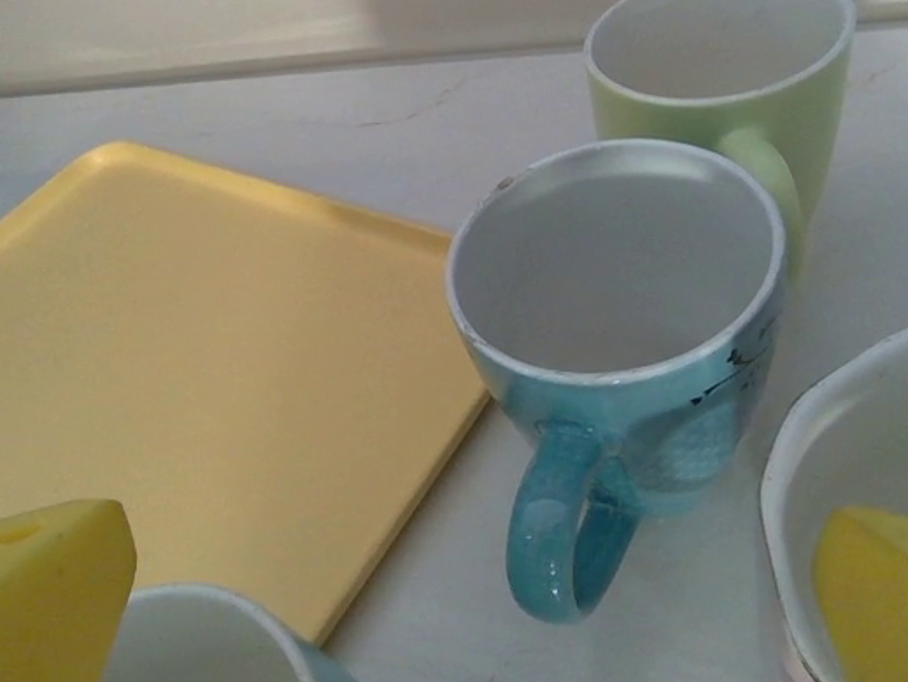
camera view, up or down, to get the fingers pointed at the handle at [561, 558]
Answer:
Down
Report the distance the handle at [561, 558] lies ahead of the fingertips along the gripper's heading.
Answer:
3.4 cm
Need the left-right offset of the tray at [211, 348] wrt the fingertips.
Answer:
Left: 12.5 cm
The tray at [211, 348]: how far in front of the fingers, along the direction the hand points?
Answer:
21.4 cm
how far left-right is the teal-handled mug at [616, 274] relative to the hand
Answer:
Right: 4.6 cm
How far forward until the jaws are level with the teal-handled mug at [616, 274]?
Answer:
12.8 cm
